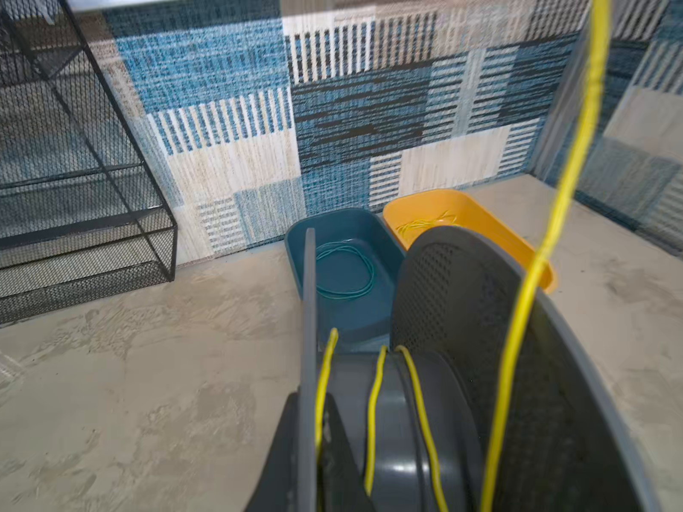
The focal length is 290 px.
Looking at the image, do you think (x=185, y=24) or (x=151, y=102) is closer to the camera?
(x=185, y=24)

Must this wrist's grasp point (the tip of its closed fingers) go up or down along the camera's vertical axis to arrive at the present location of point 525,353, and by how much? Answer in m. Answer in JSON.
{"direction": "up", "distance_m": 0.023}

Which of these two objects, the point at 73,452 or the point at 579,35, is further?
the point at 579,35

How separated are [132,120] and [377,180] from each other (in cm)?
43.5

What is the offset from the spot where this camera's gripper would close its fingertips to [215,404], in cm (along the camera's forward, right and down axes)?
(25.5, -14.9, 12.5)

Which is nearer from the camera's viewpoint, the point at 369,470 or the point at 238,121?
the point at 369,470

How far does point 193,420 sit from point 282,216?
13.83 inches

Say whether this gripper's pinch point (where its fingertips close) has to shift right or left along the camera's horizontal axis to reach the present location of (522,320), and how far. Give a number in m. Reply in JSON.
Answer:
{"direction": "right", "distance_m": 0.060}

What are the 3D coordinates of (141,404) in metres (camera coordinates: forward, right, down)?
(0.349, -0.257, 0.178)

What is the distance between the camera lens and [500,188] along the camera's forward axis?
669mm

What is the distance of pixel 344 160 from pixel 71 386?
538 mm

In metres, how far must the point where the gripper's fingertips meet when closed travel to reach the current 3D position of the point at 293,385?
0.295

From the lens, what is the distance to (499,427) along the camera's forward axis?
95 mm

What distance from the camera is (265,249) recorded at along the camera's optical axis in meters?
0.557

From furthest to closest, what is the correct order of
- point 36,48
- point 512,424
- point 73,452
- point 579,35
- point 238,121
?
1. point 579,35
2. point 238,121
3. point 73,452
4. point 36,48
5. point 512,424

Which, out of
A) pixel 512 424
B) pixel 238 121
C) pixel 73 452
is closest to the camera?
pixel 512 424

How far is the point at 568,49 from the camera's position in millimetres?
581

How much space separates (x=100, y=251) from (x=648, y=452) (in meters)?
0.744

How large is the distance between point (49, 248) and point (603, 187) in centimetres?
102.7

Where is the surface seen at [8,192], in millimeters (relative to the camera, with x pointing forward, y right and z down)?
(368, -485, -86)

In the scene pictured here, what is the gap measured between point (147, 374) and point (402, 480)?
1.320ft

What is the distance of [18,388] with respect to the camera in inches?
14.24

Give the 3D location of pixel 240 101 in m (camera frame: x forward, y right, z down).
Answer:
(0.420, -0.155, -0.222)

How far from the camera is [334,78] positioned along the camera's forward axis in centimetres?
45.4

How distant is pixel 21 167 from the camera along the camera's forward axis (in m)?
0.357

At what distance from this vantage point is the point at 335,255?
0.526m

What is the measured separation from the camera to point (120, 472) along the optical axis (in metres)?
0.300
